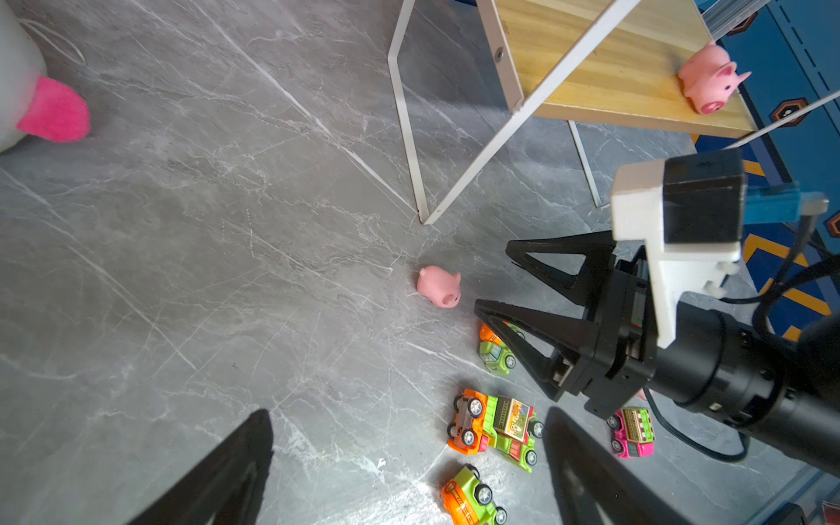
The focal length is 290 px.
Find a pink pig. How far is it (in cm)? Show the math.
Position in the image: (707, 75)
Edge pixels: (688, 60), (729, 96)
Span in the image = sqrt((729 - 688)**2 + (96 - 60)**2) = 55 px
True span ~ 4.1 cm
Depth = focal length * true span / span in the image = 290 * 4.1 / 55 = 21.6 cm
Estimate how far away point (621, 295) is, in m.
0.185
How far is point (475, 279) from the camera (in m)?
0.319
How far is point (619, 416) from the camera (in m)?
0.323
